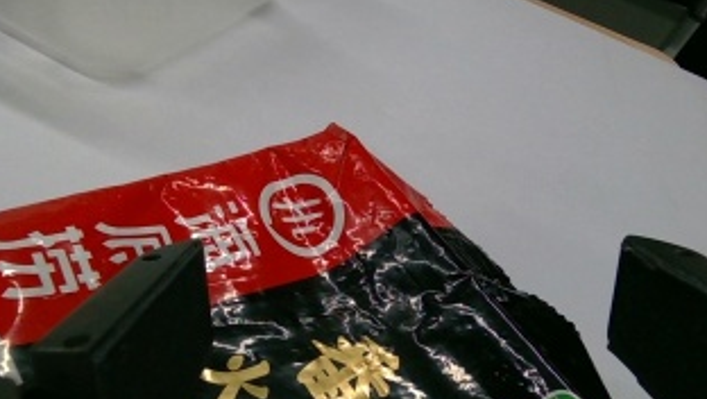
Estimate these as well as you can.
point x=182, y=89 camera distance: 8.4 in
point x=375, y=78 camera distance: 10.0 in
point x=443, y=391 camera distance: 4.6 in
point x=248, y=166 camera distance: 5.9 in
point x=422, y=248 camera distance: 5.4 in
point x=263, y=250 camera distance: 5.3 in
